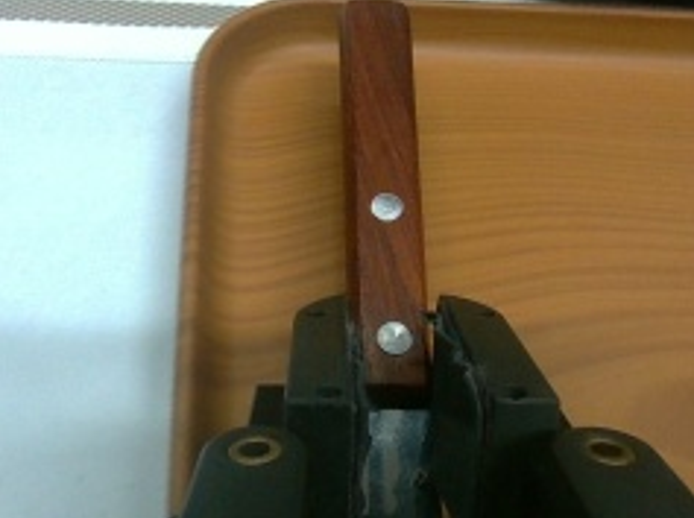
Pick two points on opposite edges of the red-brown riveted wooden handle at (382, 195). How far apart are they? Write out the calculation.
Physical size ≈ 1.2 cm
Edges: (345, 197), (418, 194)
Size in the image = √((418 − 345)² + (197 − 194)²) = 73 px
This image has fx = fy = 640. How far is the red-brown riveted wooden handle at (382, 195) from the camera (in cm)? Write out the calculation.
Distance = focal length × physical size ÷ size in the image = 640 × 1.2 ÷ 73 = 10.5 cm
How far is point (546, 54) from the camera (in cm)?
17.9
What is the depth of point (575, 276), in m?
0.144
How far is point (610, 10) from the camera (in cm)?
17.6
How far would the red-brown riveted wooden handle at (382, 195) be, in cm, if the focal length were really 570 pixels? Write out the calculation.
Distance = focal length × physical size ÷ size in the image = 570 × 1.2 ÷ 73 = 9.4 cm
